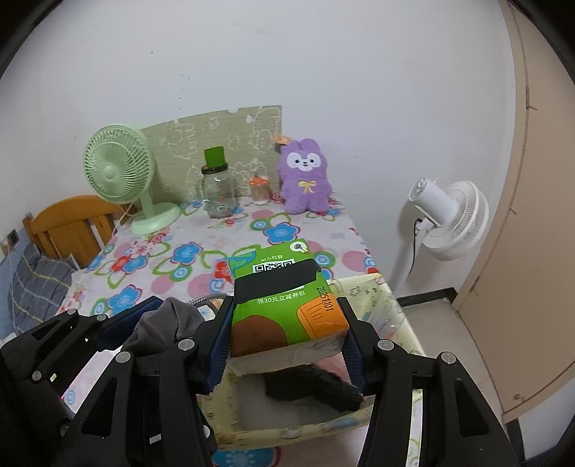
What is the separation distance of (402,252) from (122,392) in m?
1.000

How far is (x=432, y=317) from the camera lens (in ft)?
3.468

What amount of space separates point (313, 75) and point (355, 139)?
0.238 metres

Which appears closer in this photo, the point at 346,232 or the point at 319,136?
the point at 346,232

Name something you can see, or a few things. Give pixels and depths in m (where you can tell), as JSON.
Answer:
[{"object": "pale fabric storage box", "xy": [395, 316], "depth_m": 0.196}, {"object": "wooden chair", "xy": [72, 226]}, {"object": "green tissue pack", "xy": [288, 302], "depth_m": 0.098}, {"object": "white floor fan", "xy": [449, 219], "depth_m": 0.547}]

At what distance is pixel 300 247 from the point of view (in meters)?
0.132

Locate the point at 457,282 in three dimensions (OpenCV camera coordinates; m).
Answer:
(1.060, 0.222, 1.054)

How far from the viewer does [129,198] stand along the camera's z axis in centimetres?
46.1

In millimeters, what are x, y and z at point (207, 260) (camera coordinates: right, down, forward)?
(-159, 29, 431)

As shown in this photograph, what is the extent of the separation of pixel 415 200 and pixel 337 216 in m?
0.267

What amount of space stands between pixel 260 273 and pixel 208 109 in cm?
61.7

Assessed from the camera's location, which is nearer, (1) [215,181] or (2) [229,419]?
(2) [229,419]

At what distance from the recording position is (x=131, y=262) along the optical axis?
436mm

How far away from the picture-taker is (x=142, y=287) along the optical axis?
36.9 cm

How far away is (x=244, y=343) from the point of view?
0.086 meters

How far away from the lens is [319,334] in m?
0.083

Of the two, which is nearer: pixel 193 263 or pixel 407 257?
pixel 193 263

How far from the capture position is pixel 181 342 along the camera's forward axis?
75 mm
